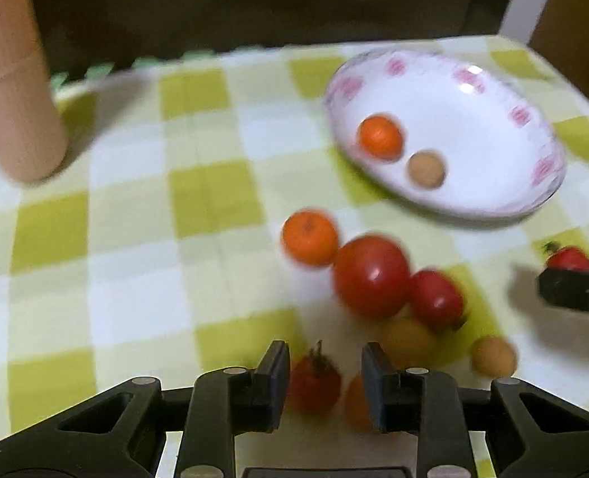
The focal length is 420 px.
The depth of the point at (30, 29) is 18.8 cm.
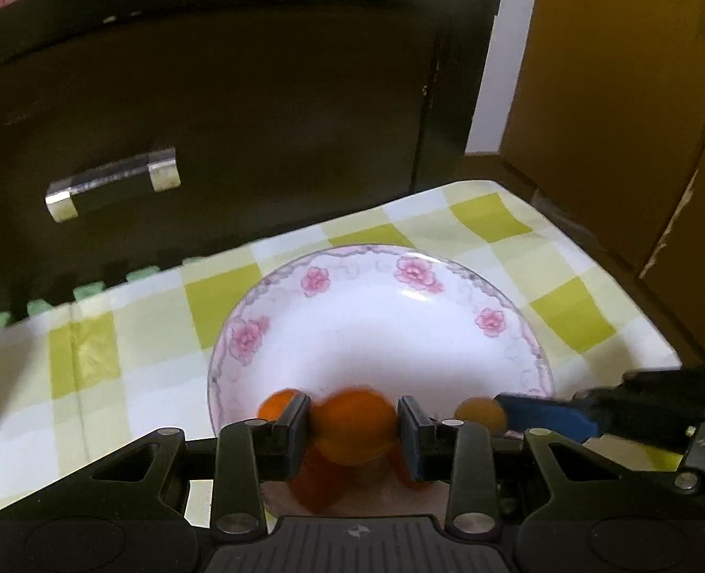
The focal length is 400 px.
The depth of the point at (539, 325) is 26.3 cm.
